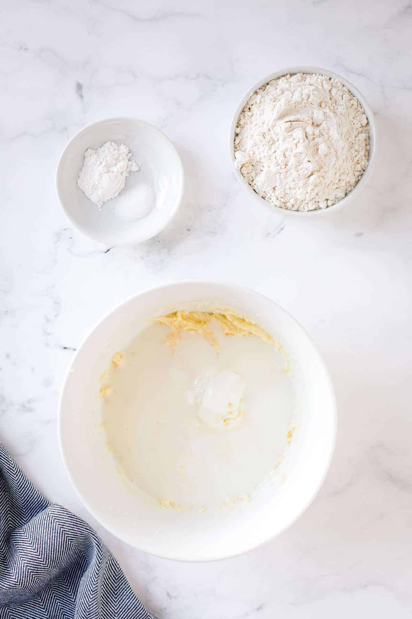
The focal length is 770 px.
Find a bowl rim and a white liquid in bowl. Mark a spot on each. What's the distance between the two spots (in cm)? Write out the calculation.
Bowl rim: pixel (247, 546), depth ≈ 66.4 cm
White liquid in bowl: pixel (183, 424), depth ≈ 71.8 cm
Difference across the image ≈ 11.2 cm
Depth difference = 71.8 − 66.4 = 5.4 cm
Straight-line distance = √(difference across the image² + depth difference²) = √(11.2² + 5.4²) = 12.4 cm
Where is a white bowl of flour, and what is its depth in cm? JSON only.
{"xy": [302, 142], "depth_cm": 66.7}
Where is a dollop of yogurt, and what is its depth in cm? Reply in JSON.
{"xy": [218, 397], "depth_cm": 71.3}
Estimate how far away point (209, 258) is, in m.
0.724
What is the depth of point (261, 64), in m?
0.719
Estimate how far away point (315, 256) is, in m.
0.720
